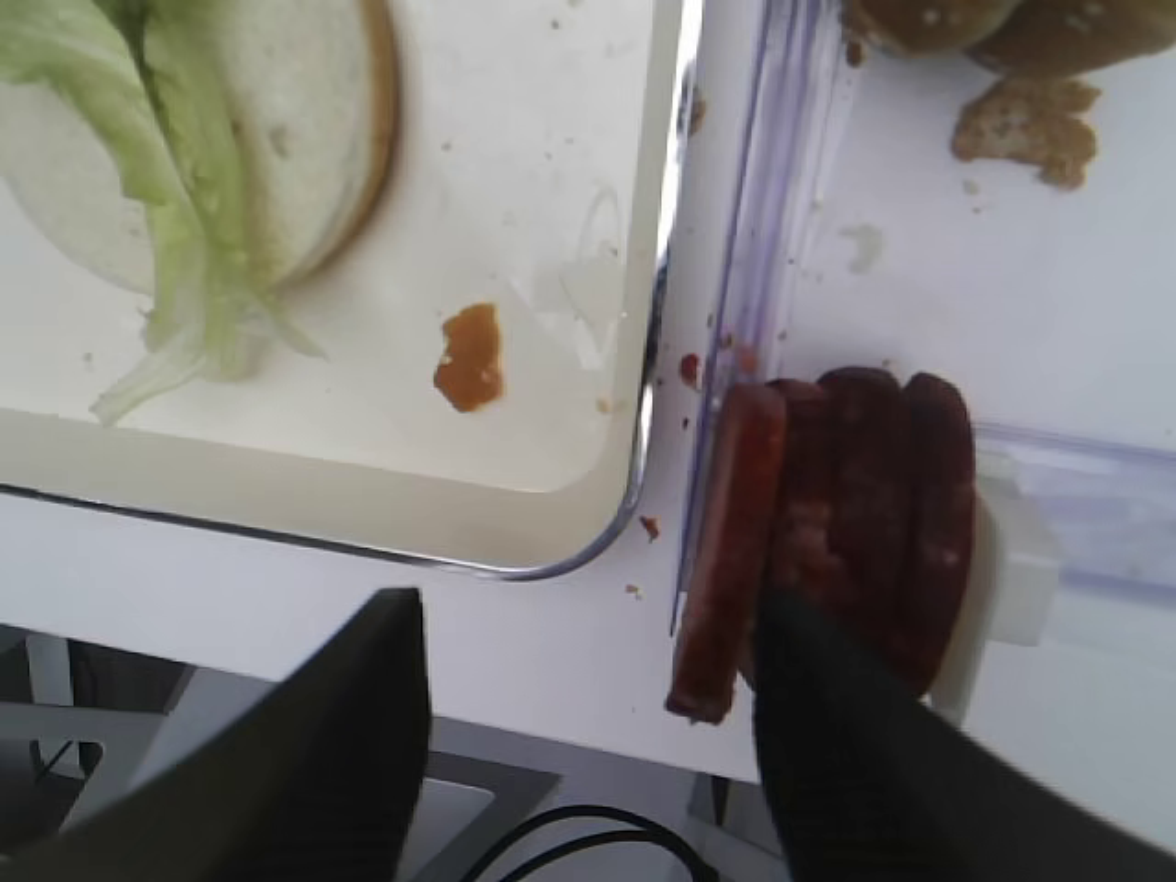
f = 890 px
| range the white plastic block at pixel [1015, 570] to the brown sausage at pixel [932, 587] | 0.019 meters |
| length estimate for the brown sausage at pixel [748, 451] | 0.056 meters |
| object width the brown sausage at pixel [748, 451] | 0.011 meters |
